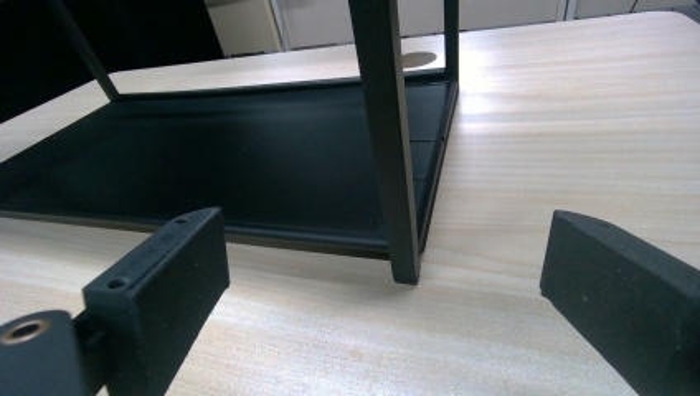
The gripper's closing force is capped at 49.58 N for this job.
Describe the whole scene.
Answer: A black rack with a flat base and upright posts stands on a light wood-grain table. Two dark gripper fingers reach in from the bottom left and right. Pale panels and a dark area are visible in the background.
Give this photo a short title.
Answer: Gripper facing an open frame
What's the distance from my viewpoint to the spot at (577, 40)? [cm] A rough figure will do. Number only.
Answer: 48
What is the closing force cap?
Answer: The closing force is capped at 49.58 N.
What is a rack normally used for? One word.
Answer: Storage
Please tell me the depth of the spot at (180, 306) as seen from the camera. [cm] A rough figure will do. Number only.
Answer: 7
